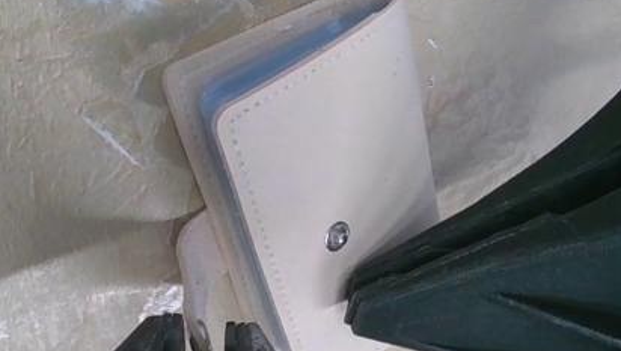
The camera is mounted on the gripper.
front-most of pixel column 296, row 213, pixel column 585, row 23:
Pixel column 296, row 213
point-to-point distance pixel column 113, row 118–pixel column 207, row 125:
2.9 centimetres
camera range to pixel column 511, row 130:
28.0 centimetres
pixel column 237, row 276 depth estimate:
18.3 centimetres
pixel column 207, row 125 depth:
15.4 centimetres
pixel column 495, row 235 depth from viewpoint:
17.6 centimetres
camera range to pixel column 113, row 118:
16.5 centimetres
